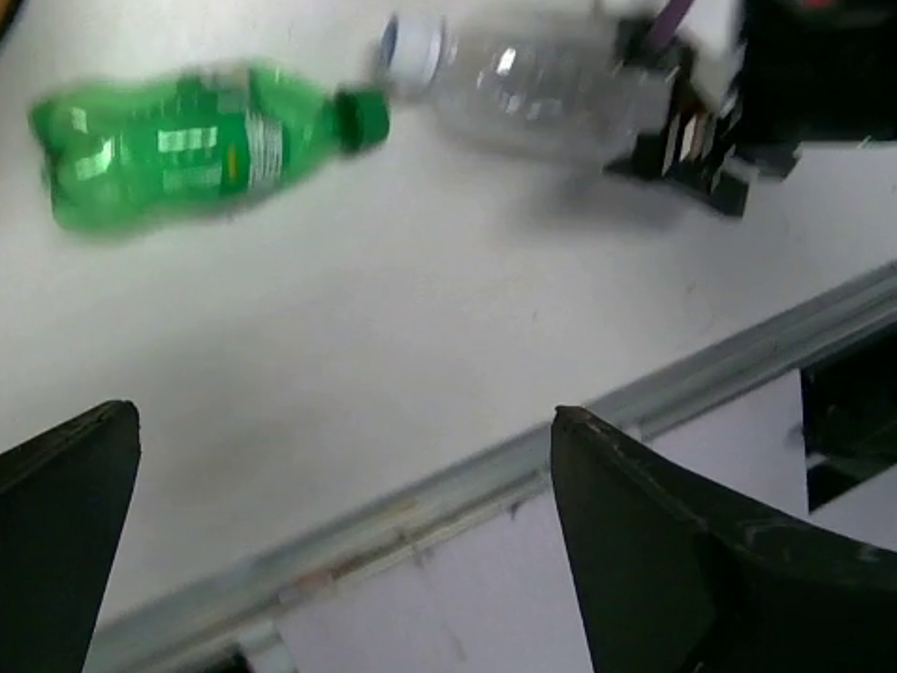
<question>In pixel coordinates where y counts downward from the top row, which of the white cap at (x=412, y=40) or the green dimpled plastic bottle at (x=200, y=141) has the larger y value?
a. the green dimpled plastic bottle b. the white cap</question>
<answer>a.</answer>
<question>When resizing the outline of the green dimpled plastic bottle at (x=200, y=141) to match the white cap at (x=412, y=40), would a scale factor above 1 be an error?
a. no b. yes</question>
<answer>b.</answer>
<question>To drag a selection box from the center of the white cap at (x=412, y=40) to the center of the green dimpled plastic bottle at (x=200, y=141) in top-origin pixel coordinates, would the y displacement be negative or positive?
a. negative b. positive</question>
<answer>b.</answer>
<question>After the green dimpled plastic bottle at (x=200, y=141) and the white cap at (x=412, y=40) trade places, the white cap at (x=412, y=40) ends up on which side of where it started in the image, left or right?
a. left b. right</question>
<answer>a.</answer>
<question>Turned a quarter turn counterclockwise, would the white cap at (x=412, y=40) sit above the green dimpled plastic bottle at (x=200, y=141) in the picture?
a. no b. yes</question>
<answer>b.</answer>
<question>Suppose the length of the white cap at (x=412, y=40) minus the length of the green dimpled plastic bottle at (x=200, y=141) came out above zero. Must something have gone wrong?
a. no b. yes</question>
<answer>b.</answer>
